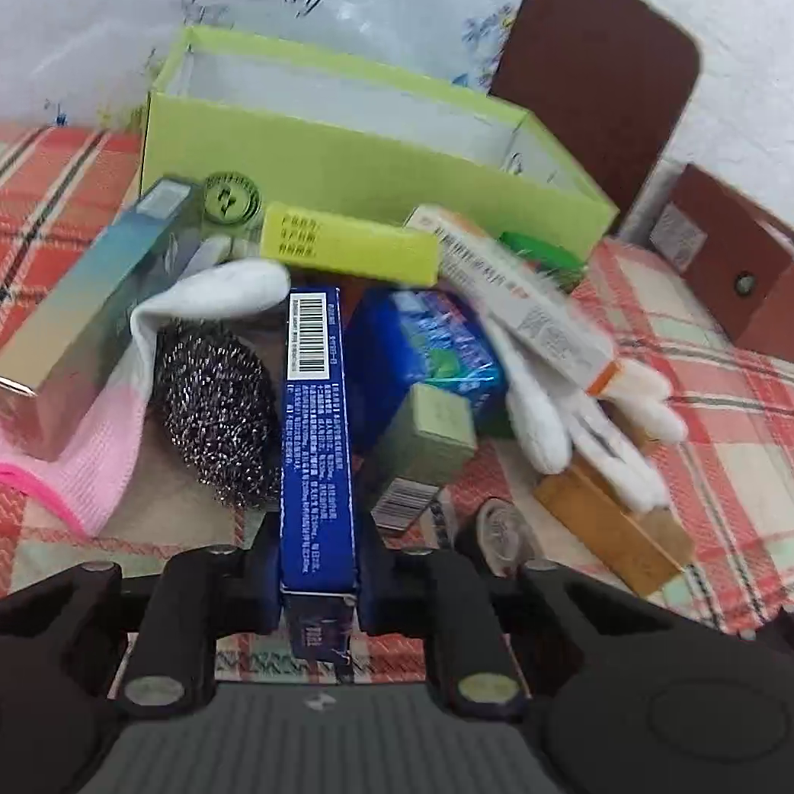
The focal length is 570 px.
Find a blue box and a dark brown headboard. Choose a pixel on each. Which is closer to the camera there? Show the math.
Blue box: at (317, 482), depth: about 13.0 cm
Dark brown headboard: at (604, 69), depth: about 39.8 cm
Comparison: 13.0 < 39.8
Answer: blue box
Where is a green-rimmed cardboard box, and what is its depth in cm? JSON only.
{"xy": [253, 117], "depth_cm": 24.7}
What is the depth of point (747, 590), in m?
0.24
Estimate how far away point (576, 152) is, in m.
0.46
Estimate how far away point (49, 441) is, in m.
0.18
